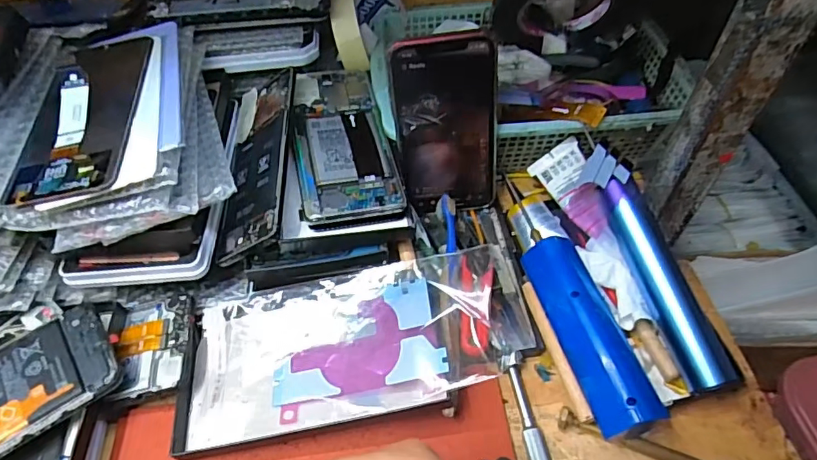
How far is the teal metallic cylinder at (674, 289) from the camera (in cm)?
34.0
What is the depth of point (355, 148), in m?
0.396
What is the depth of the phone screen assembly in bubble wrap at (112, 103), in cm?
34.5
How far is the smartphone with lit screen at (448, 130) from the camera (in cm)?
38.1
